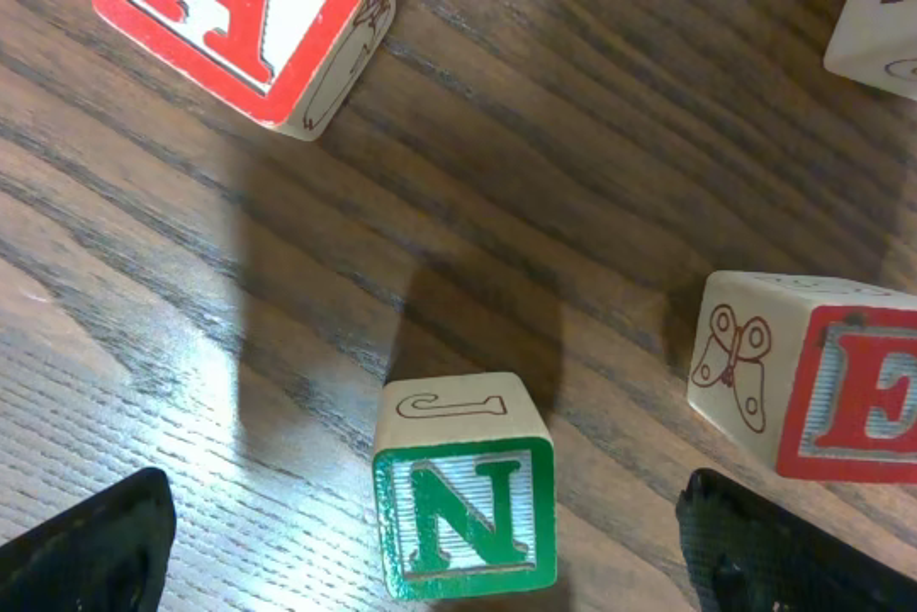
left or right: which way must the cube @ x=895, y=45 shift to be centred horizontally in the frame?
left

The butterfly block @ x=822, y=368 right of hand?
yes

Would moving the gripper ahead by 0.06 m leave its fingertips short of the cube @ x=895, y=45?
no

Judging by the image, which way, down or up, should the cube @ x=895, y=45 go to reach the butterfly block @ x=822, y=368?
down

